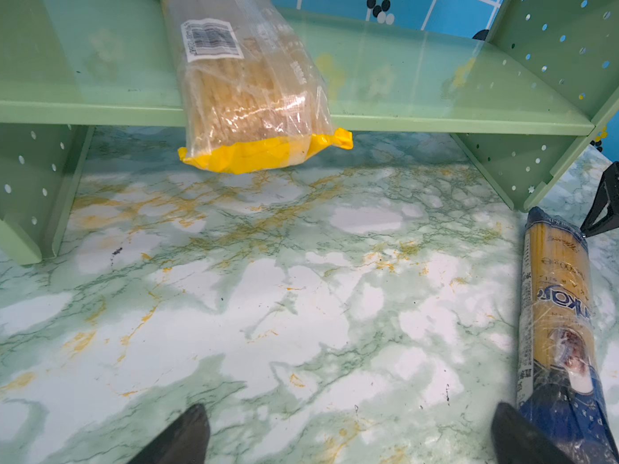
Need depth of the barcode label located at 210,39 from the camera. approx. 14.2 cm
Left or right of the gripper: the barcode label located at 210,39? left
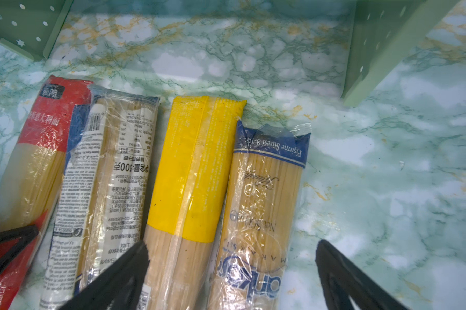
Need depth of the yellow-topped bag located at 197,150 from the camera. approx. 18.2 cm
Left or right of the gripper: the yellow-topped bag? left
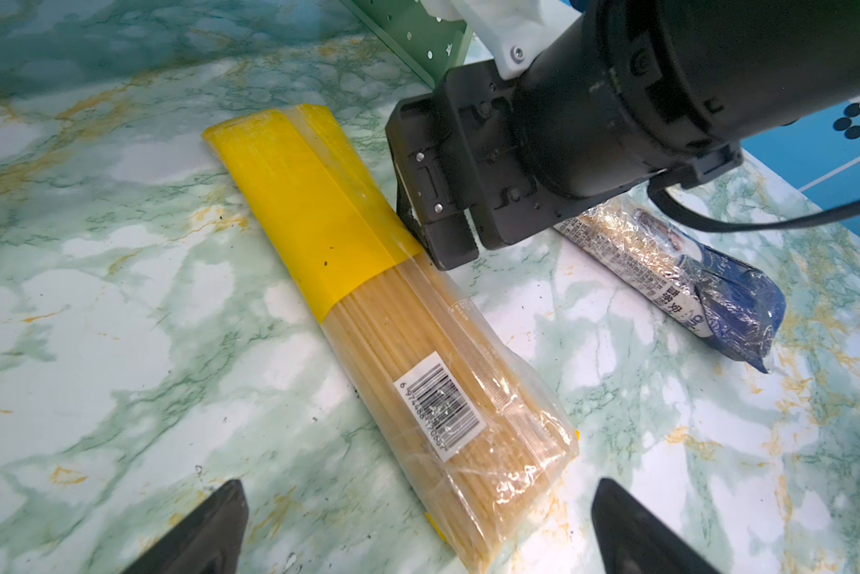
Need depth of the barcode label located at 450,420 from the camera. approx. 15.3 cm
Left or right of the gripper: the yellow-topped bag located at 481,438? right
